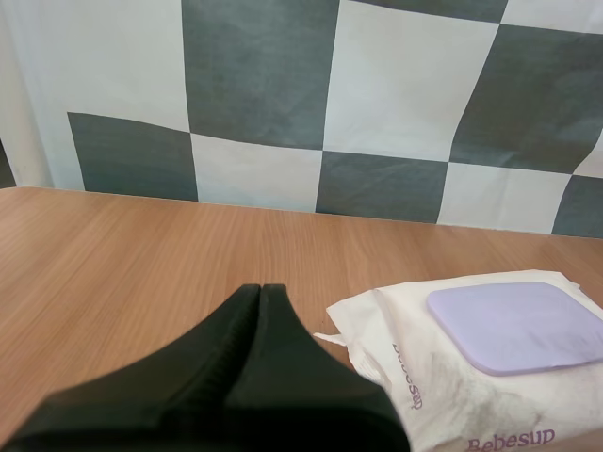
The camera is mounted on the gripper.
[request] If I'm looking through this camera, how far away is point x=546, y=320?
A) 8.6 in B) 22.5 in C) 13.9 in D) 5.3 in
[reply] A) 8.6 in
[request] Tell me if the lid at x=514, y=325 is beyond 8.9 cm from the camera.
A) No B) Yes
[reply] B) Yes
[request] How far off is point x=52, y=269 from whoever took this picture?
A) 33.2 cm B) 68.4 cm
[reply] A) 33.2 cm
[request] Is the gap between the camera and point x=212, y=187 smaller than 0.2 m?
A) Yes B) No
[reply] B) No
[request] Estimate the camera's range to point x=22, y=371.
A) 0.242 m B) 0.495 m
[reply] A) 0.242 m
